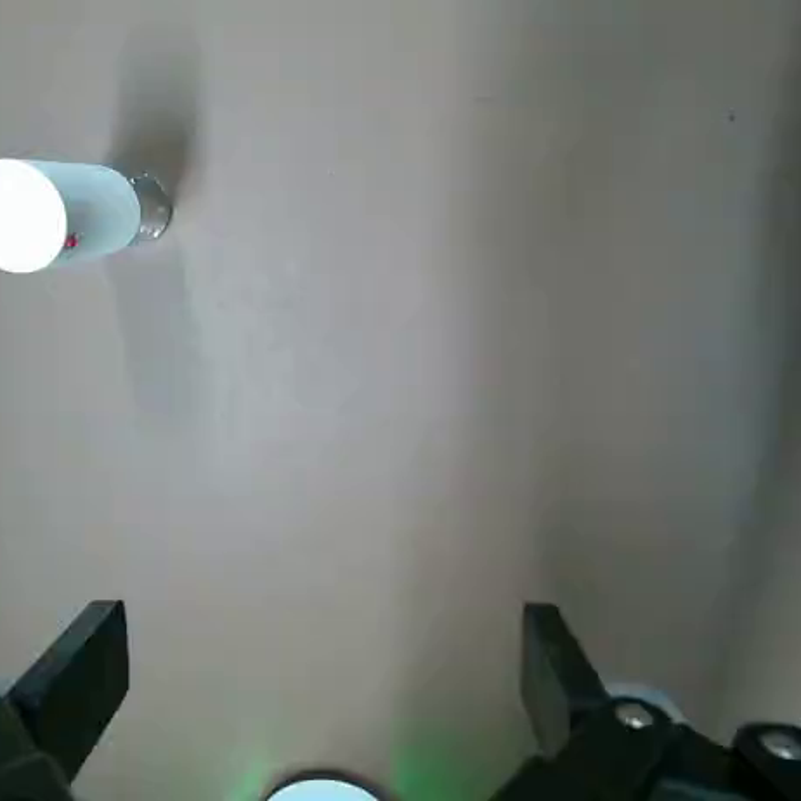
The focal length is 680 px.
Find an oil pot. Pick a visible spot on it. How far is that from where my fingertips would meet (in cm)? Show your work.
Where the fingertips would meet: at (329, 612), depth ≈ 15.6 cm
Oil pot: at (51, 215), depth ≈ 35.7 cm
Forward = object depth - fingertip depth = 35.7 - 15.6 = 20.1 cm
Right of the fingertips ≈ -16.0 cm
Down from the fingertips ≈ -14.6 cm
Straight-line distance = sqrt(forward^2 + right^2 + down^2) = sqrt(20.1^2 + (-16.0)^2 + (-14.6)^2) = 29.5 cm
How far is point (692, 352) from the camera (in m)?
0.547
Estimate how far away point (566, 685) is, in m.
0.108
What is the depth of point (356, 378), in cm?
56.2
